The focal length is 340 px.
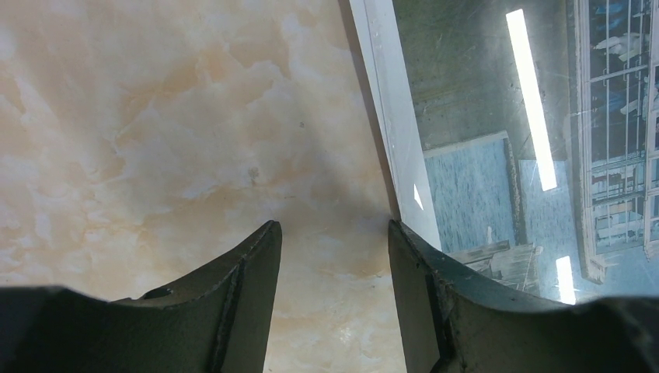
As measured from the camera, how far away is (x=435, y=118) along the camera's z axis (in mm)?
132

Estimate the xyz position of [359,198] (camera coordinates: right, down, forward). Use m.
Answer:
(0.011, 0.005, 0.146)

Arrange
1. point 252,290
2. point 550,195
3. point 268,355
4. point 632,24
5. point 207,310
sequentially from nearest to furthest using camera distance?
point 207,310 → point 252,290 → point 632,24 → point 550,195 → point 268,355

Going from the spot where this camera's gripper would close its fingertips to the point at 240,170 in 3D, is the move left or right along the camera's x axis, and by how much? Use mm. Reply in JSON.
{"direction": "left", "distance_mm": 41}

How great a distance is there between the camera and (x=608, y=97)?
0.13m

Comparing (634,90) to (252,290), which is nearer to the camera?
(252,290)

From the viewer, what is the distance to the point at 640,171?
0.451 feet

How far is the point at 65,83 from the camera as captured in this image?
13.3 centimetres

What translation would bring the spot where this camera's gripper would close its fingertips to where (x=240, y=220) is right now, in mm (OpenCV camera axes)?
(-43, -4, 3)

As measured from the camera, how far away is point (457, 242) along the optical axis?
15.1cm

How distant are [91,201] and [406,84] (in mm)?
147

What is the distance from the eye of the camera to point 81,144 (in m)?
0.14

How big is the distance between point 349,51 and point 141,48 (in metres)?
0.08

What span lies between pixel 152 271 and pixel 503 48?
0.596 feet

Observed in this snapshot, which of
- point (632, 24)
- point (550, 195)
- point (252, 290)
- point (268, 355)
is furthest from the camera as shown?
point (268, 355)

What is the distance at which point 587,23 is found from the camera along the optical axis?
119 millimetres

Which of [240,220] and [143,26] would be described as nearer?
[143,26]

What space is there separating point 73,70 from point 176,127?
0.04m

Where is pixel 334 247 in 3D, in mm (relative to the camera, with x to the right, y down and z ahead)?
(0, 28, 155)

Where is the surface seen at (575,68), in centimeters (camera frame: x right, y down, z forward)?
(9.0, -4.4, 12.4)

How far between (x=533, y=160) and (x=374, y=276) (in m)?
0.09

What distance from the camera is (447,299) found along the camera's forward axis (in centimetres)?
7.4

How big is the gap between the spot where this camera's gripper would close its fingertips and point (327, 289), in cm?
3.4

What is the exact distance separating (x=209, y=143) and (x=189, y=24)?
4.5 centimetres

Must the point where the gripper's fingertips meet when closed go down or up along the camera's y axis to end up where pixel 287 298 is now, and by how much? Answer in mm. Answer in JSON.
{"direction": "down", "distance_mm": 36}

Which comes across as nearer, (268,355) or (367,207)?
(367,207)

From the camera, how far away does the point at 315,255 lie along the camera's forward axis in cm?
15.7
